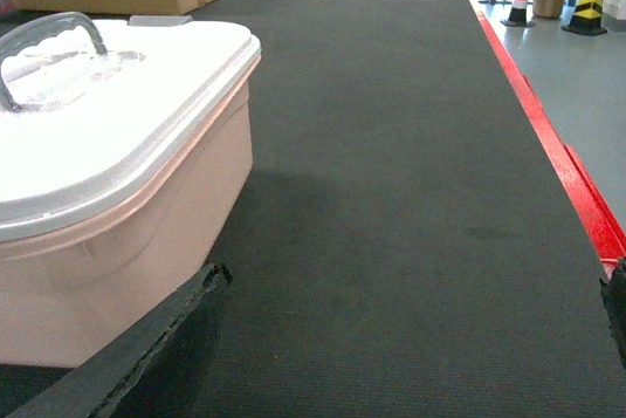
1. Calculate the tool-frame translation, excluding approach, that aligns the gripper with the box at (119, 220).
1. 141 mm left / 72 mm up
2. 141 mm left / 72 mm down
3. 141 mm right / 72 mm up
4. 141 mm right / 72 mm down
2
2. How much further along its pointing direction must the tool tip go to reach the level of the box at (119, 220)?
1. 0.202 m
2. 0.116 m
2
